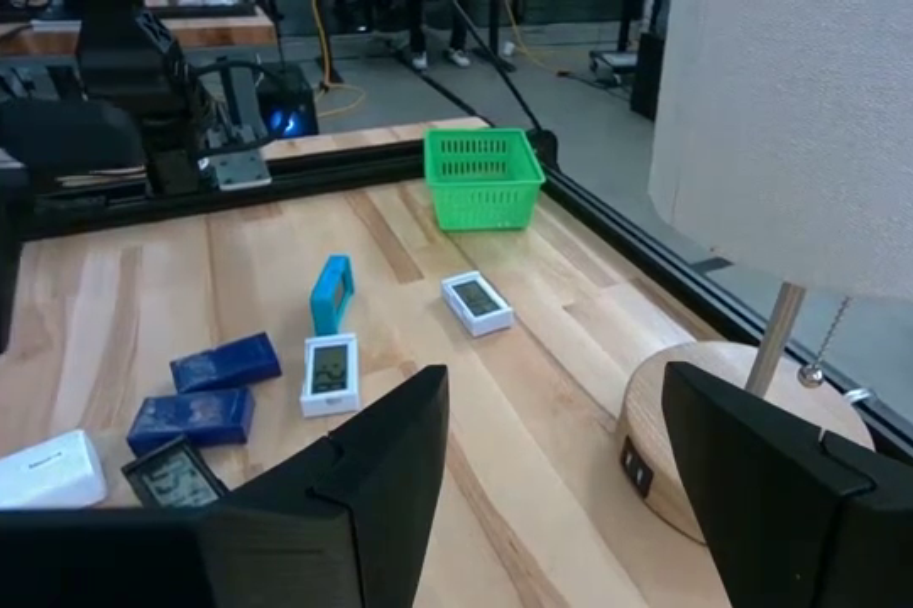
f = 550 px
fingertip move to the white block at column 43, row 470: 25 cm left, then 12 cm down, then 13 cm forward
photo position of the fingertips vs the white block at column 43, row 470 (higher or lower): higher
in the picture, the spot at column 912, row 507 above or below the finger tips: below
